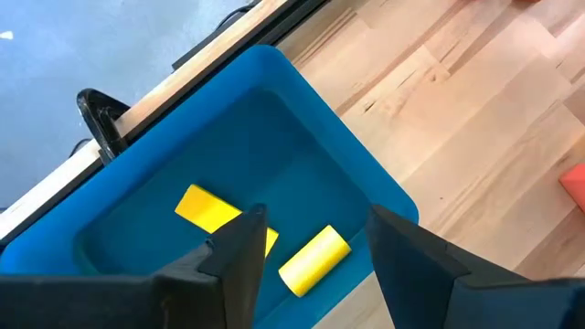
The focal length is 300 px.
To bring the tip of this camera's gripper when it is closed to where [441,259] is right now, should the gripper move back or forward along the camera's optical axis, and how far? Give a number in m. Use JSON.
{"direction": "back", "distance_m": 0.043}

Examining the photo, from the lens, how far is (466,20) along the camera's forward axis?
1.006 ft

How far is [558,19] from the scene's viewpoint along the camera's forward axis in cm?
31.1

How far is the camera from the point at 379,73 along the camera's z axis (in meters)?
0.298

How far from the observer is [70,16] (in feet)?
3.298

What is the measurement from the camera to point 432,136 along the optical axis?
295mm

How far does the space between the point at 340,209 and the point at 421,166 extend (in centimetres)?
9.2

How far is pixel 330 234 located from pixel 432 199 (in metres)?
0.113

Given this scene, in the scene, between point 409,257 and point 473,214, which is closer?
point 409,257

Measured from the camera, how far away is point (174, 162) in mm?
279

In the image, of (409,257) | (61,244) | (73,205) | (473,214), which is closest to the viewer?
(409,257)

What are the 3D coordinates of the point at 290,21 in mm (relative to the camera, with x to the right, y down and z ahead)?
(-4, -141, 286)

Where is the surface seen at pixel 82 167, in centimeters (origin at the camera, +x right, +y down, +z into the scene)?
(-19.2, 0.0, 26.6)

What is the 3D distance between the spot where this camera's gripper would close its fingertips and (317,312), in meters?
0.142

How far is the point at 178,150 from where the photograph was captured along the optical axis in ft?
0.903

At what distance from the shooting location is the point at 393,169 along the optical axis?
11.43 inches

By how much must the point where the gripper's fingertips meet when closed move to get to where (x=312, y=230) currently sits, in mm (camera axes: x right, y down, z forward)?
(7, 41, 171)

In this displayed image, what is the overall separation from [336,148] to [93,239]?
0.239m

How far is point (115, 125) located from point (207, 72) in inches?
3.81

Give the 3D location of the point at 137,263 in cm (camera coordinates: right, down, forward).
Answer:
(-14.5, 8.9, 27.1)

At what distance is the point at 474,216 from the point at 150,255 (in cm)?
31.3

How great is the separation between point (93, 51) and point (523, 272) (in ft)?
4.122

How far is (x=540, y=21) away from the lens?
1.018 ft

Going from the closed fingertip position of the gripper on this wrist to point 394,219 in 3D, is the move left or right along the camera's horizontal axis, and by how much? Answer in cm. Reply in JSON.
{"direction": "right", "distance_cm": 2.0}

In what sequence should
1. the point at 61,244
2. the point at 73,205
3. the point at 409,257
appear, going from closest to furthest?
the point at 409,257, the point at 73,205, the point at 61,244

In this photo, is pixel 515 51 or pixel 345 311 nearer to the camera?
pixel 345 311
